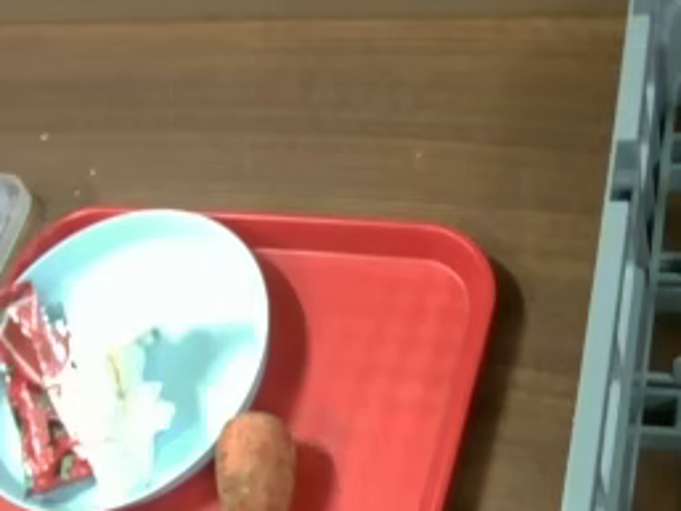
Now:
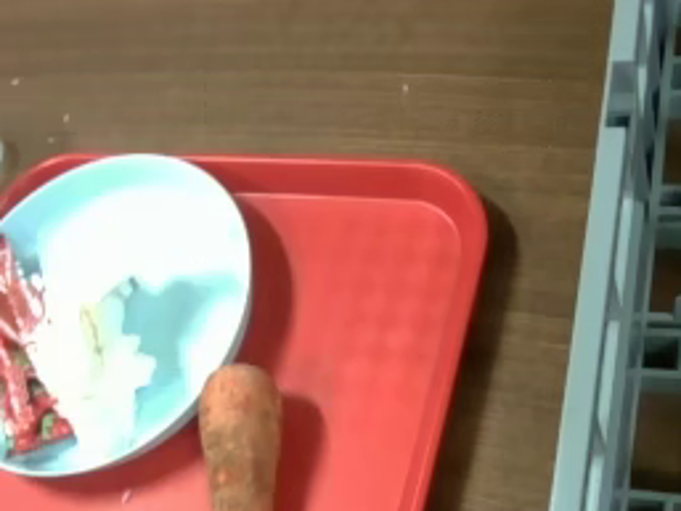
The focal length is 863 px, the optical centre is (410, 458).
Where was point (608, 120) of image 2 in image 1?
[612, 193]
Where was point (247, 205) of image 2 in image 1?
[265, 259]
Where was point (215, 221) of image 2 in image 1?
[235, 274]
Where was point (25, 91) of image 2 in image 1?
[53, 146]
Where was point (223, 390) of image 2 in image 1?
[240, 436]
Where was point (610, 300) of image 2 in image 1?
[613, 360]
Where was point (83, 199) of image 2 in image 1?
[107, 251]
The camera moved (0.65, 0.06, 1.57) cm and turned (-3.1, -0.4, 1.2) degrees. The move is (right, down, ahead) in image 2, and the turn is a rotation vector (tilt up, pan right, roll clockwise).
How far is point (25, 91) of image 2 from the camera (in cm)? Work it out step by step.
Match in image 1: (53, 146)
Lens distortion: small
Corrected for the turn = (53, 146) rotated by (3.1, 0.4, -1.2) degrees = (46, 101)
Disparity in x = 46 - 25 = 21 px
Pixels from centre = 46 - 410 = -364 px
Depth = (focal length * move right - pixels from centre * move ahead) / disparity = (863 * 0.65 - (-364) * 1.57) / 21 = (560.95 - (-571.48)) / 21 = 1132.43 / 21 = 53.9 cm
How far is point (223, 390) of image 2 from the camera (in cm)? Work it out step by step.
Match in image 1: (240, 436)
Lens distortion: small
Corrected for the turn = (240, 436) rotated by (3.1, 0.4, -1.2) degrees = (245, 393)
Disparity in x = 245 - 223 = 22 px
Pixels from centre = 245 - 410 = -165 px
Depth = (focal length * move right - pixels from centre * move ahead) / disparity = (863 * 0.65 - (-165) * 1.57) / 22 = (560.95 - (-259.05)) / 22 = 820 / 22 = 37.3 cm
